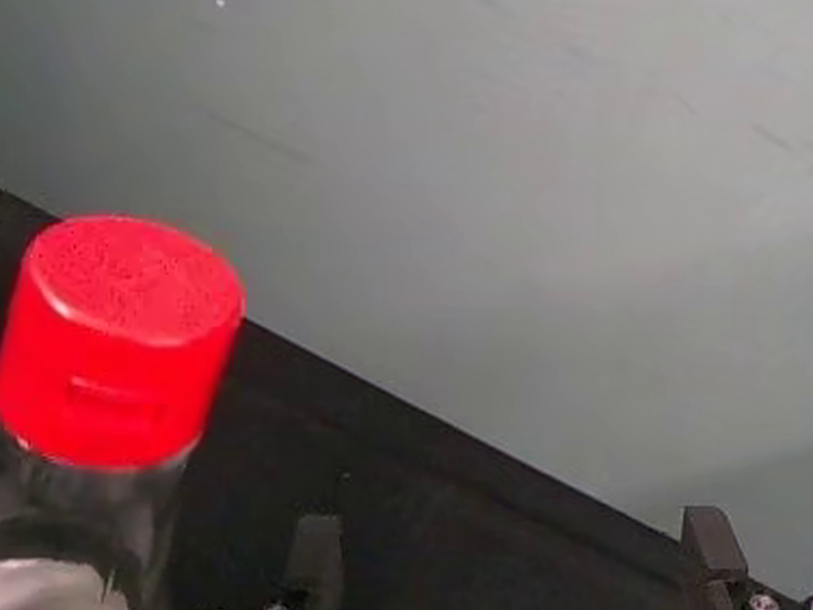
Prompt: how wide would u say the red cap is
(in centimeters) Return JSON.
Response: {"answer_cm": 2.7}

